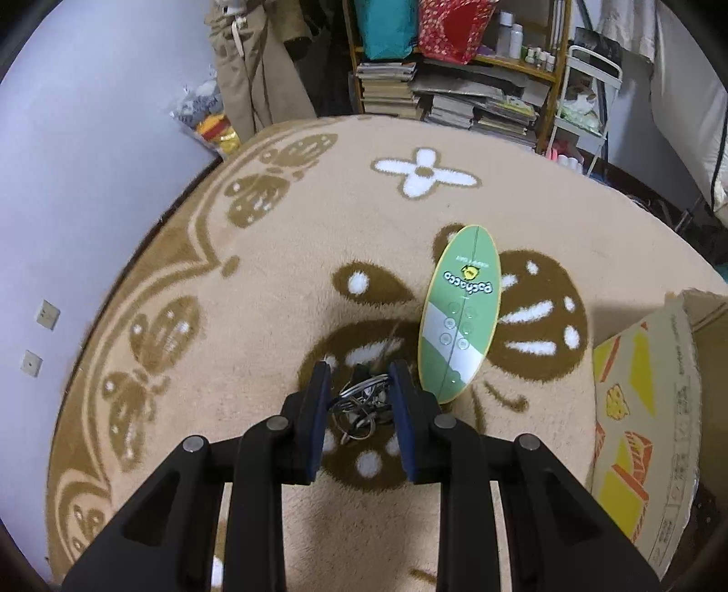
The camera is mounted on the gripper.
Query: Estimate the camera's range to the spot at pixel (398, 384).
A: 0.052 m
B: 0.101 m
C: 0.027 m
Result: B: 0.101 m
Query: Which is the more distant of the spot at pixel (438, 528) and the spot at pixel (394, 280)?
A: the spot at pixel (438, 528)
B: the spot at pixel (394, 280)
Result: B: the spot at pixel (394, 280)
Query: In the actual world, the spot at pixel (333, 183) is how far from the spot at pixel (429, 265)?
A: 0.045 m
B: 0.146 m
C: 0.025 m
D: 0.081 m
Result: B: 0.146 m
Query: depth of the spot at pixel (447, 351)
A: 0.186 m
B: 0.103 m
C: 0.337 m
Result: A: 0.186 m
